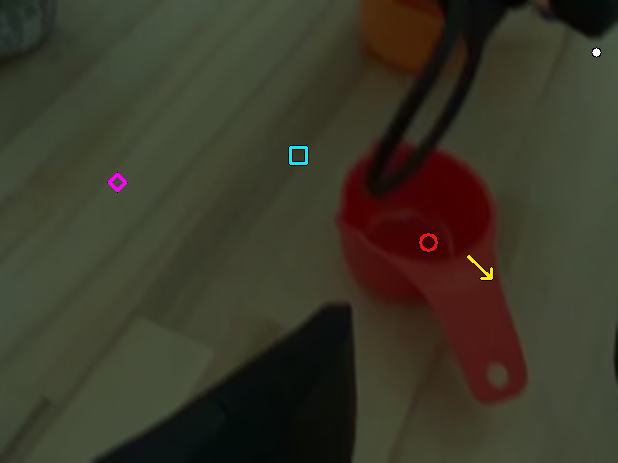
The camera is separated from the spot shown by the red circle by 39.4 cm.
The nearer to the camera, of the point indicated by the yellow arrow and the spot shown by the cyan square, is the point indicated by the yellow arrow.
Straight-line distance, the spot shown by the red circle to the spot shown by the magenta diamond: 17.1 cm.
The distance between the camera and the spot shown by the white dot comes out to 51.3 cm.
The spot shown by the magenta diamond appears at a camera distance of 41.1 cm.
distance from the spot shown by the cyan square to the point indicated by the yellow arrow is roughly 15.1 cm
